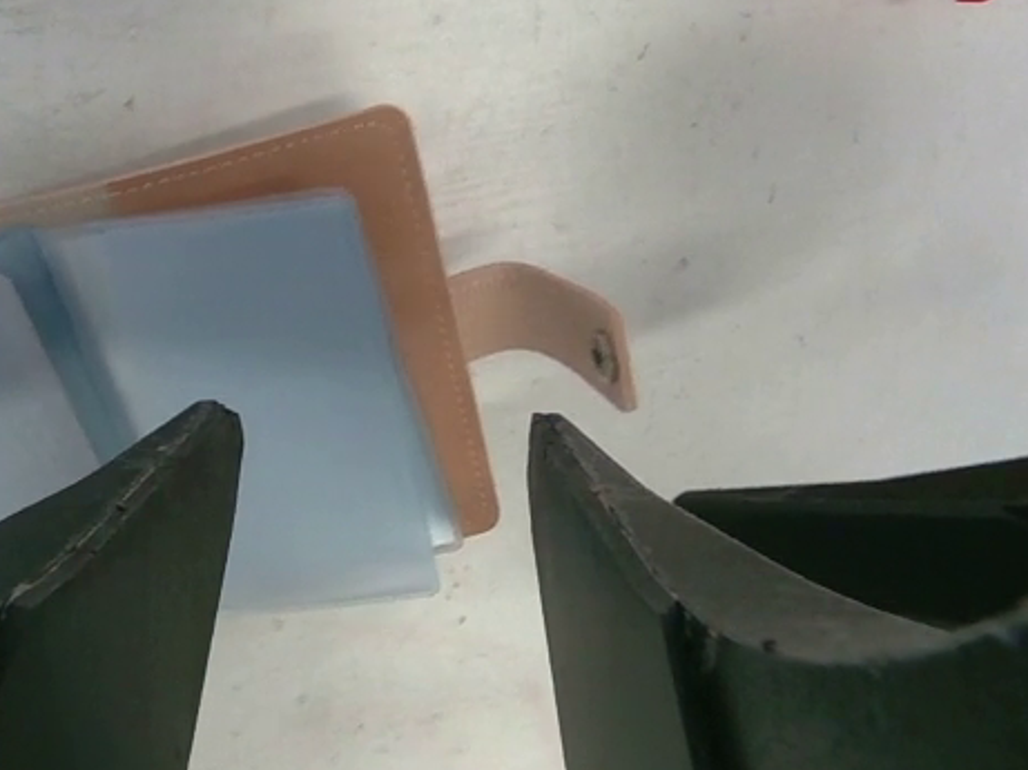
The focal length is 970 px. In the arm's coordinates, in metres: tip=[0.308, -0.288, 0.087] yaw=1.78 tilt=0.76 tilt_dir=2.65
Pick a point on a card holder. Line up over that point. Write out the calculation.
Card holder: at (478, 313)
Spot straight below the gripper: (259, 336)
Gap right in the image ≈ 0.052 m
Gap up in the image ≈ -0.004 m
Image right, in the arm's axes = (cos(yaw), sin(yaw)) = (cos(1.78), sin(1.78)) = (-0.208, 0.978)
Image up, in the arm's axes = (-sin(yaw), cos(yaw)) = (-0.978, -0.208)
Move = gap right · image right + gap up · image up = 0.052 · (-0.208, 0.978) + (-0.004) · (-0.978, -0.208) = (-0.007, 0.052) m
Goal = tip + move = (0.308, -0.288) + (-0.007, 0.052) = (0.301, -0.236) m
Distance to move = √((-0.007)² + 0.052²) = 0.052 m
Already lined up (within 0.02 m)? 0.052 ≥ 0.02, so no
